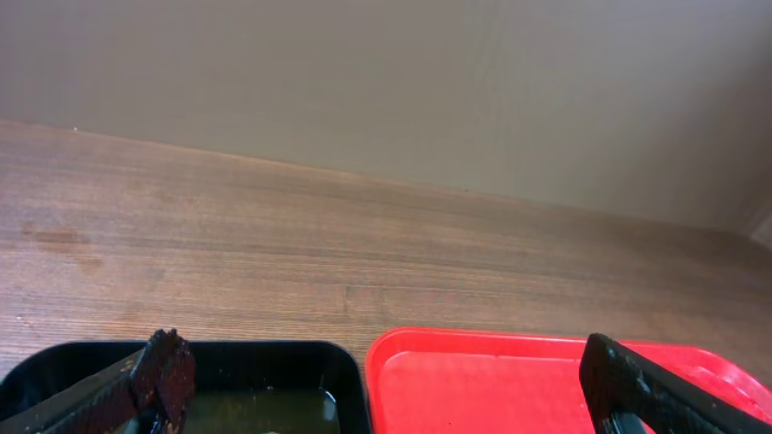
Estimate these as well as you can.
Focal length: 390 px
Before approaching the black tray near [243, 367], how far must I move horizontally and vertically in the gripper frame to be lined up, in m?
left by 0.093 m, then down by 0.127 m
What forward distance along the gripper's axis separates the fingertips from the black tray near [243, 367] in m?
approximately 0.114 m
